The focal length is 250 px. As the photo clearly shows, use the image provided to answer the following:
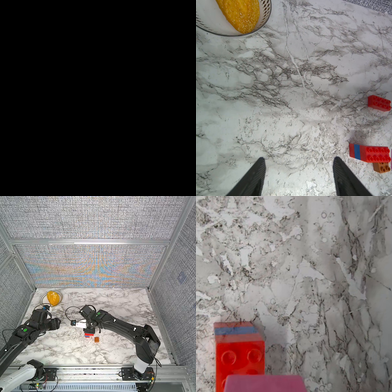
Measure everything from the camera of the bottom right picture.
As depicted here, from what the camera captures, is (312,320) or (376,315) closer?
(312,320)

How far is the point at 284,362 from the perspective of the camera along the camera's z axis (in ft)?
0.765

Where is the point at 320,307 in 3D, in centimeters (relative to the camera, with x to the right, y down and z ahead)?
(2.3, 1.2, 24.2)

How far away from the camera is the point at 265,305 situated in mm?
223

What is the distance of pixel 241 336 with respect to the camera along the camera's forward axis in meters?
0.175

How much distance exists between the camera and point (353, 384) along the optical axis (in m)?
0.261

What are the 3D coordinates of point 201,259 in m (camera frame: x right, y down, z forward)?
(-0.078, -0.027, 0.200)

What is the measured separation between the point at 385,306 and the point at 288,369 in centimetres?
11.5

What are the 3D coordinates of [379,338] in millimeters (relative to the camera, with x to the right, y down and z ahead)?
(84, 42, 267)

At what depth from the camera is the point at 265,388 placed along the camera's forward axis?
3.70 inches

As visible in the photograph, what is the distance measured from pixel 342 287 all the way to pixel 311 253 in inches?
1.74

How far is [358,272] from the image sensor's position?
25.3 centimetres

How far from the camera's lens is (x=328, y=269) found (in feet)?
0.793

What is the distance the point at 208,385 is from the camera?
21.0 centimetres

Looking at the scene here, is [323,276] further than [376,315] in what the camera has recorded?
No

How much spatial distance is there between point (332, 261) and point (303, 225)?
4.3 centimetres

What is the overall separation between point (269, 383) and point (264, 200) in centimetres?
16.1

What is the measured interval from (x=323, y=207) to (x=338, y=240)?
33 millimetres

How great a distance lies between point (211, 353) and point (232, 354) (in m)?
0.059

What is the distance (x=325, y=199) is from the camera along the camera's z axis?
23.5 centimetres
